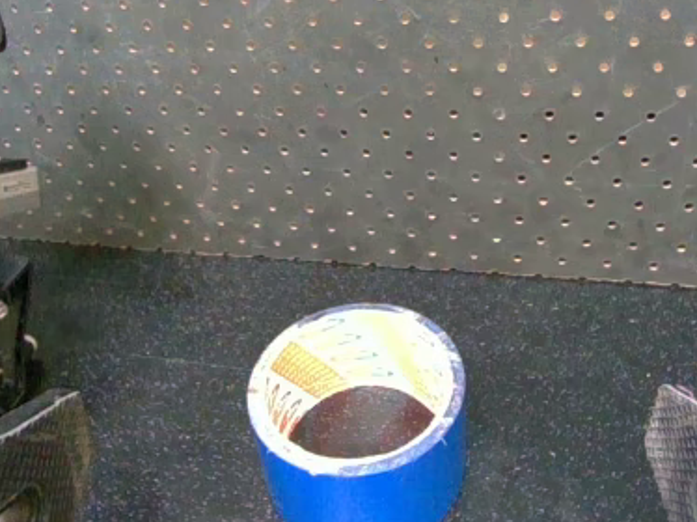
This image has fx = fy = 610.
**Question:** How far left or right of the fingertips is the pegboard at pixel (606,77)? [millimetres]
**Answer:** Right 117 mm.

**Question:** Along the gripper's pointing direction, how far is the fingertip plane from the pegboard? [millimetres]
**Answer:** 237 mm.

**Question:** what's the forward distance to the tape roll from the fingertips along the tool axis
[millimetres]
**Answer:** 153 mm.

